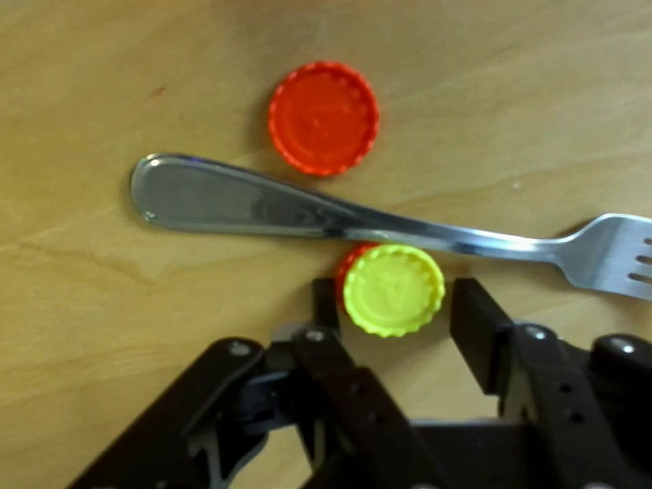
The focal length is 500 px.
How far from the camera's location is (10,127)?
0.143m

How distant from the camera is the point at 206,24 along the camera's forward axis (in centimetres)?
13.5

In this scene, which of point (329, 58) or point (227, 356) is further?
point (329, 58)

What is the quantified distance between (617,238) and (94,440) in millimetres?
200

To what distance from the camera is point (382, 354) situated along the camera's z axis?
0.591 ft

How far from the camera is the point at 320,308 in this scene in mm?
144

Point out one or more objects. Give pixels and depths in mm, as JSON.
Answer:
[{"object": "shiny metal fork", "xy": [433, 234], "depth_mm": 155}, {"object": "round yellow plastic chip", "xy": [394, 291], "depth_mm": 163}, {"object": "round red plastic chip", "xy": [346, 263], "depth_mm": 161}]

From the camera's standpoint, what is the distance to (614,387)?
11.7 centimetres

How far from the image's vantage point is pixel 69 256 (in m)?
0.159

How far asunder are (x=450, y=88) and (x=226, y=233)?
8.1 cm

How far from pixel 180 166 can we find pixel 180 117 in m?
0.014

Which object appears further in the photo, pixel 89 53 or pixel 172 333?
pixel 172 333

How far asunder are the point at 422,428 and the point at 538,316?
10.1cm

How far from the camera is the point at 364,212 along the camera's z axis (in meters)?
0.153

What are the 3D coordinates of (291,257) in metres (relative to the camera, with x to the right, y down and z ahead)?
(-0.012, 0.004, 0.164)

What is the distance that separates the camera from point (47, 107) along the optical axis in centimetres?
14.1

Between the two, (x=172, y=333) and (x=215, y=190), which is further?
(x=172, y=333)

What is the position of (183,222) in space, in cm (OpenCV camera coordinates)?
(-4.4, -0.7, 15.4)
